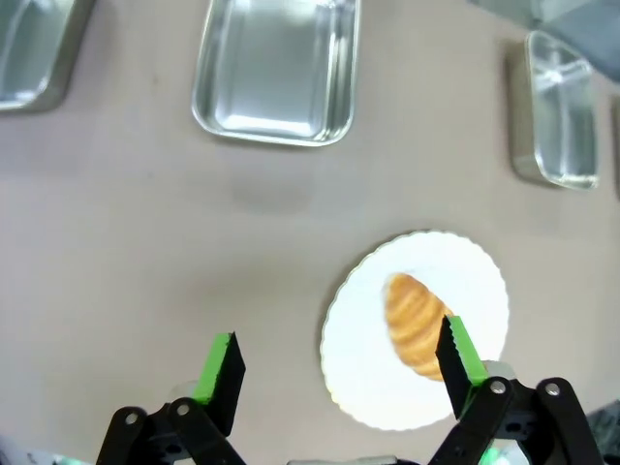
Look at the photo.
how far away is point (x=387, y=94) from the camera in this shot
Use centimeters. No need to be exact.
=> 33 centimeters
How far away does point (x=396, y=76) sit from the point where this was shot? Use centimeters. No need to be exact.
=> 33 centimeters
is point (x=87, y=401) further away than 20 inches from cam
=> no
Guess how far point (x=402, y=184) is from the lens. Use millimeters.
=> 343 millimeters
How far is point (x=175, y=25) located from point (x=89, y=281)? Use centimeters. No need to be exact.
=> 27 centimeters
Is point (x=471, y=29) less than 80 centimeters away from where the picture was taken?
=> yes
